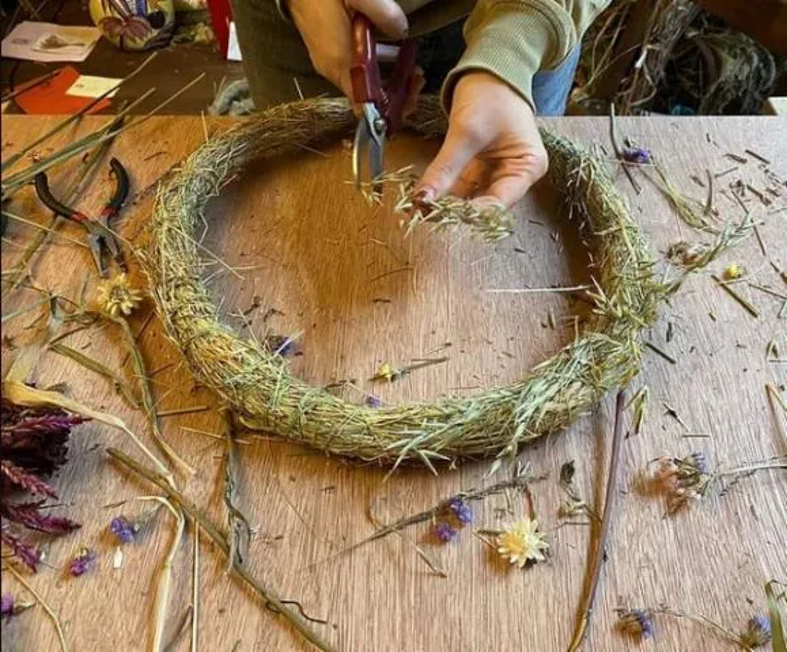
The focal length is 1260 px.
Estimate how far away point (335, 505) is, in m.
1.084
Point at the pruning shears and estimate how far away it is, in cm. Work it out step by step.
Location: (377, 98)
Endpoints: (370, 21), (375, 192)
Span in pixels = sqrt((375 - 370)^2 + (192 - 21)^2) = 171 px
Physical span: about 16.4 cm
Distance = focal length * physical span / span in pixels = 1260 * 16.4 / 171 = 120.8 cm
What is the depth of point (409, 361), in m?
1.178
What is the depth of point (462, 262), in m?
1.260
